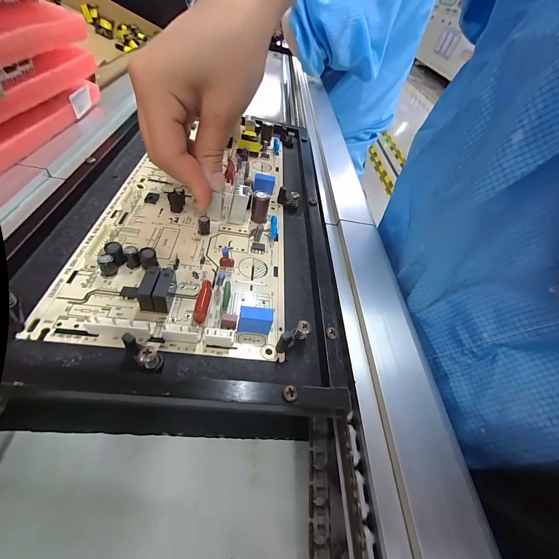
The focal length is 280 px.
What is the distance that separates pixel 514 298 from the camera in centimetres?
14.4

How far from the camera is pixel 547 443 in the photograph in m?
0.132

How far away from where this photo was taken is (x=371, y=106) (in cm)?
64.4

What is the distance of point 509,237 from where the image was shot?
0.150m

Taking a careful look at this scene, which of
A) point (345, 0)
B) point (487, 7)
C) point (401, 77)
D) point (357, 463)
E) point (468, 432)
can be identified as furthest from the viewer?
point (401, 77)

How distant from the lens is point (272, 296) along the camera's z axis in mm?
179

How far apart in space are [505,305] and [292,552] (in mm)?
203

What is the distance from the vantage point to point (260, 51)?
163 mm

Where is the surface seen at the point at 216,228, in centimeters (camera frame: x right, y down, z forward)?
(-4.8, -3.9, 21.1)

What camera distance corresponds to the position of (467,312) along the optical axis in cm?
16.1

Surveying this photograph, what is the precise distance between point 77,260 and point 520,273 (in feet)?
0.812

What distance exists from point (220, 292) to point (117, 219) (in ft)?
0.315

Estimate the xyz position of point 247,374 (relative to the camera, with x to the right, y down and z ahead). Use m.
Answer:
(-0.016, 0.049, 0.143)

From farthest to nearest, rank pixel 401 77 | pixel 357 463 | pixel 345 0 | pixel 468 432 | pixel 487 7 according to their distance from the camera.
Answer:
pixel 401 77 > pixel 345 0 > pixel 487 7 > pixel 468 432 > pixel 357 463

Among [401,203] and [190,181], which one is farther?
[401,203]

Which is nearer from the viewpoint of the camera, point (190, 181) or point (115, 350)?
point (115, 350)

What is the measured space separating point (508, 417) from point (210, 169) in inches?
8.85

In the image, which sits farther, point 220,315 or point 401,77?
point 401,77

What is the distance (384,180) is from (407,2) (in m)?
1.627

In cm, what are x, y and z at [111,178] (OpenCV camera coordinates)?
(-13.6, -8.1, 22.5)

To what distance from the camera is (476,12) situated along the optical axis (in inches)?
8.05

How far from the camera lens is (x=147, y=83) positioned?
14.4 centimetres

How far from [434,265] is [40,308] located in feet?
0.744
